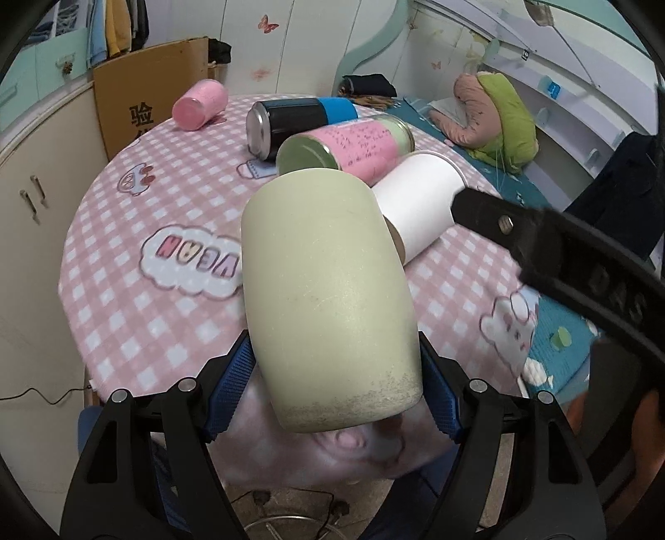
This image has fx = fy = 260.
In camera coordinates, the point at <352, 329> has a depth of eighty-three millimetres.
Of the white cup at <420, 195> and the pale green cup at <328, 290>, nearest the camera position is the pale green cup.
From the camera's viewpoint, the closer of the point at <360, 57> and the point at <284, 347> is the point at <284, 347>.
The vector from the pale green cup at <328, 290> to the white cup at <420, 195> has a length of one hundred two millimetres.
